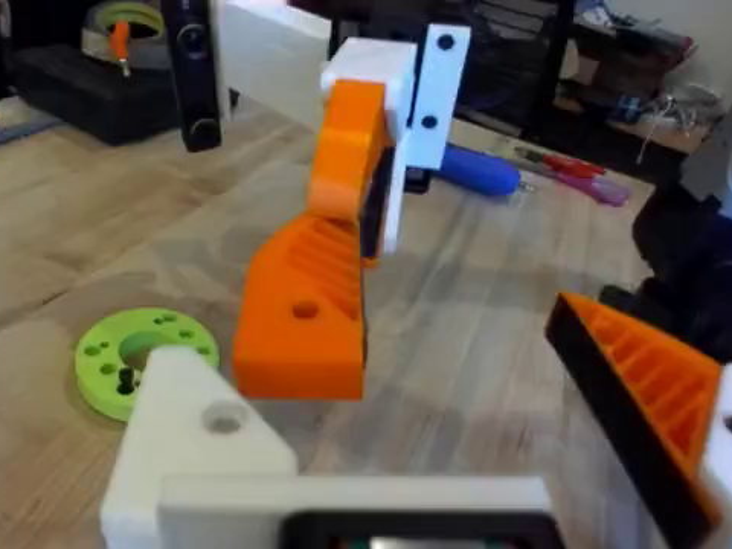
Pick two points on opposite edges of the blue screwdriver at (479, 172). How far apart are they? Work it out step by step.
Actual size: about 4.6 cm
Endpoints: (473, 190), (486, 154)
Size in pixels = sqrt((486 - 473)^2 + (190 - 154)^2) = 38 px
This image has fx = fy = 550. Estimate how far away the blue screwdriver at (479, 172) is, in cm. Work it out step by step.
Distance = focal length * actual size / size in pixels = 550 * 4.6 / 38 = 66.6 cm
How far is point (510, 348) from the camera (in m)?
0.459
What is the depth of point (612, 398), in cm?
13.6
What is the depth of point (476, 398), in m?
0.403
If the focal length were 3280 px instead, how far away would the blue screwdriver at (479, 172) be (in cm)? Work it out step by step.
Distance = focal length * actual size / size in pixels = 3280 * 4.6 / 38 = 397.1 cm
